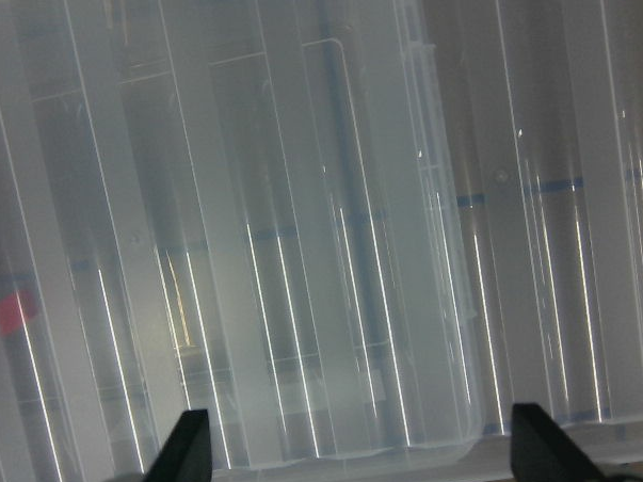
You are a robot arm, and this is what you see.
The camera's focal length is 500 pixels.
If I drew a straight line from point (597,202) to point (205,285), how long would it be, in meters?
0.262m
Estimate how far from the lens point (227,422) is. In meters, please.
0.348m
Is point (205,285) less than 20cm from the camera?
no
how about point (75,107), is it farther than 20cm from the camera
yes
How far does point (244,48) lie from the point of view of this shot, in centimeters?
32.0cm
